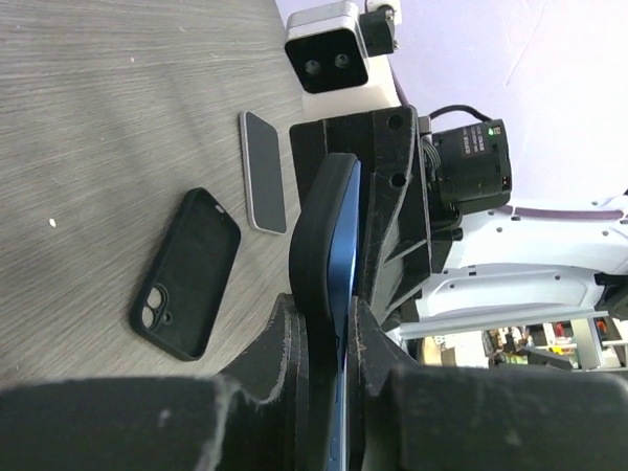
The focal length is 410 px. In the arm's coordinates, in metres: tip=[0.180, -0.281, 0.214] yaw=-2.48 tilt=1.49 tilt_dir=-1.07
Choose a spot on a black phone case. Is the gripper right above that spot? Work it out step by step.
Black phone case: at (189, 272)
Going straight down, the gripper lands at: (13, 367)
Gap right in the image: about 0.107 m
Gap up in the image: about 0.104 m
Image right, in the arm's axes = (cos(yaw), sin(yaw)) = (cos(-2.48), sin(-2.48)) = (-0.789, -0.614)
Image up, in the arm's axes = (-sin(yaw), cos(yaw)) = (0.614, -0.789)
Move = gap right * image right + gap up * image up = 0.107 * (-0.789, -0.614) + 0.104 * (0.614, -0.789) = (-0.021, -0.148) m
Target = tip + move = (0.180, -0.281) + (-0.021, -0.148) = (0.159, -0.429) m
Length of the move = sqrt((-0.021)^2 + (-0.148)^2) = 0.149 m
Lined up (within 0.02 m)? 0.149 >= 0.02, so no
